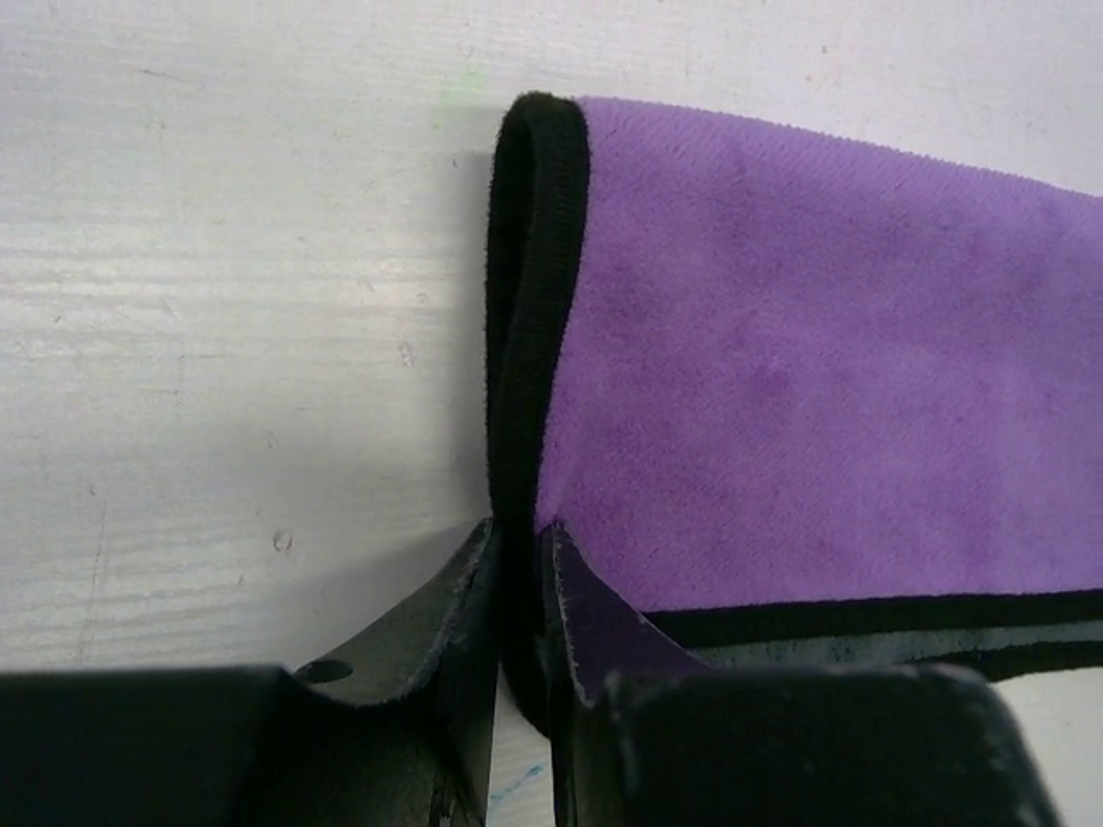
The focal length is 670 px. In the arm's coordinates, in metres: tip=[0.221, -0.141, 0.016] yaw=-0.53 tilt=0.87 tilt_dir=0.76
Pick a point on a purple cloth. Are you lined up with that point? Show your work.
Purple cloth: at (829, 388)
Spot straight below the gripper: (525, 529)
Gap right in the picture ~ 0.081 m
Gap up in the picture ~ 0.031 m
Picture right, in the arm's axes = (cos(yaw), sin(yaw)) = (cos(-0.53), sin(-0.53)) = (0.863, -0.506)
Picture up, in the arm's axes = (-sin(yaw), cos(yaw)) = (0.506, 0.863)
Move = gap right * picture right + gap up * picture up = 0.081 * (0.863, -0.506) + 0.031 * (0.506, 0.863) = (0.086, -0.014) m
New position = tip + move = (0.221, -0.141) + (0.086, -0.014) = (0.307, -0.155) m
Length of the move = sqrt(0.086**2 + (-0.014)**2) = 0.087 m
Lined up (within 0.02 m)? 0.087 >= 0.02, so no
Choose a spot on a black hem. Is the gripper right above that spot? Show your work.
Black hem: at (542, 155)
Spot straight below the gripper: (525, 529)
Gap right in the picture ~ 0.000 m
Gap up in the picture ~ 0.078 m
Picture right, in the arm's axes = (cos(yaw), sin(yaw)) = (cos(-0.53), sin(-0.53)) = (0.863, -0.506)
Picture up, in the arm's axes = (-sin(yaw), cos(yaw)) = (0.506, 0.863)
Move = gap right * picture right + gap up * picture up = 0.000 * (0.863, -0.506) + 0.078 * (0.506, 0.863) = (0.039, 0.067) m
New position = tip + move = (0.221, -0.141) + (0.039, 0.067) = (0.260, -0.074) m
Length of the move = sqrt(0.039**2 + 0.067**2) = 0.078 m
Lined up (within 0.02 m)? 0.078 >= 0.02, so no
